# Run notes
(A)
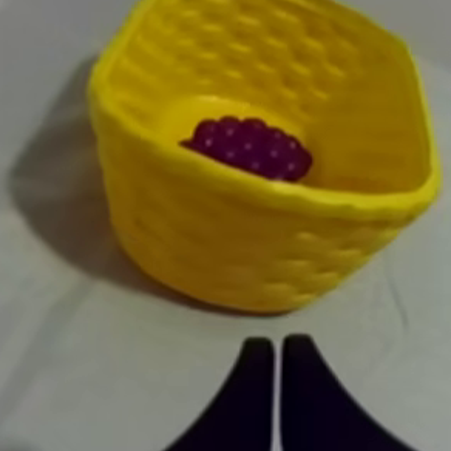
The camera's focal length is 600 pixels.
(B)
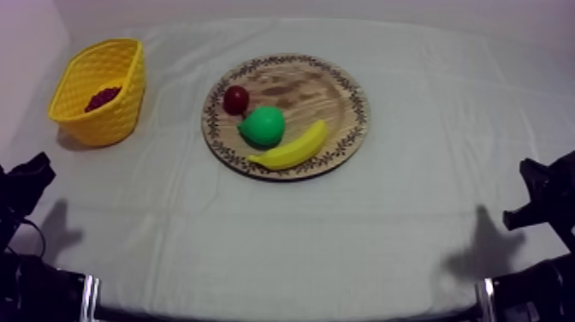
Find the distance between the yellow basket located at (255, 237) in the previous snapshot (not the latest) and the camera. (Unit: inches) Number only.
11.3
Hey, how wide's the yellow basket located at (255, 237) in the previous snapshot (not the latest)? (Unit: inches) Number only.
7.2
